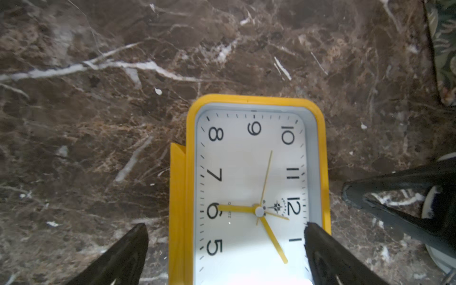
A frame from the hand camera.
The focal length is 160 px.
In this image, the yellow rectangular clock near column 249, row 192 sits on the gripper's right.
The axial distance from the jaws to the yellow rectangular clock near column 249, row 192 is 1.0 inches.
